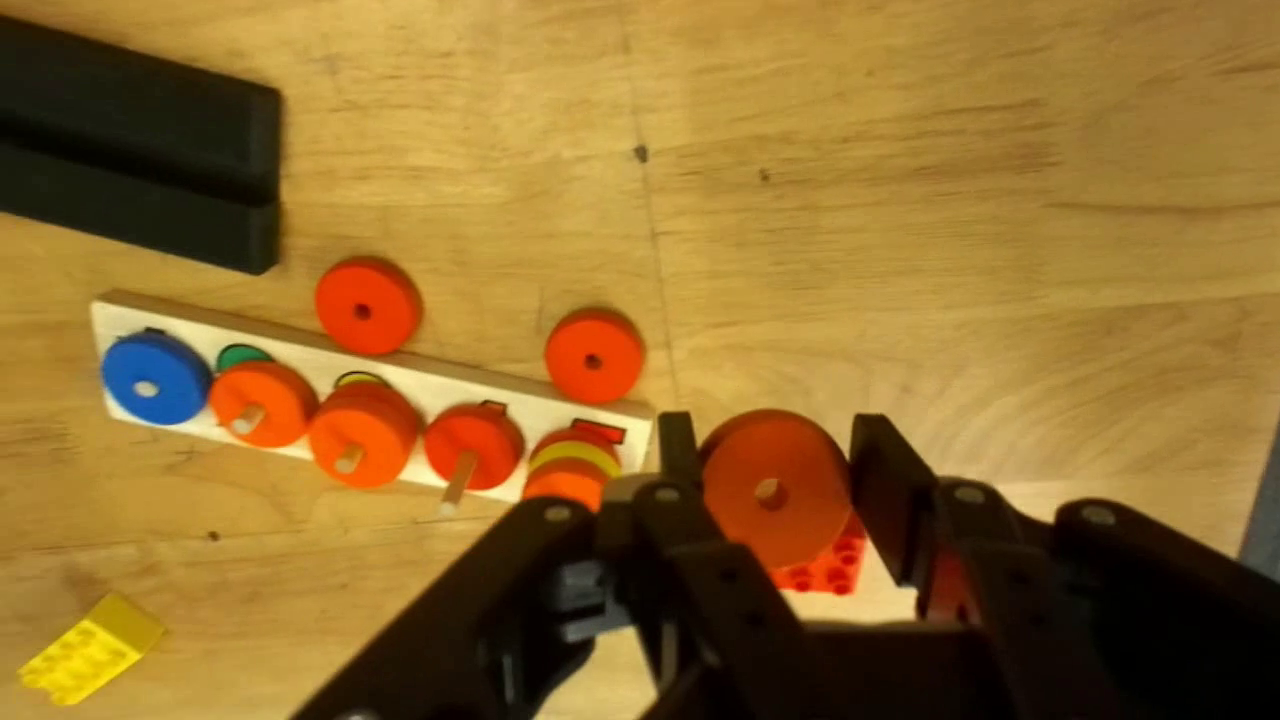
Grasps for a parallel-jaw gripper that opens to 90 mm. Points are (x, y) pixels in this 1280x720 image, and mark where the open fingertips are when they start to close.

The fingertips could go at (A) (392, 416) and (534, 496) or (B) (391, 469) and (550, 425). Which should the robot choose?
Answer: A

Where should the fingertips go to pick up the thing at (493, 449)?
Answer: [[429, 516], [521, 372]]

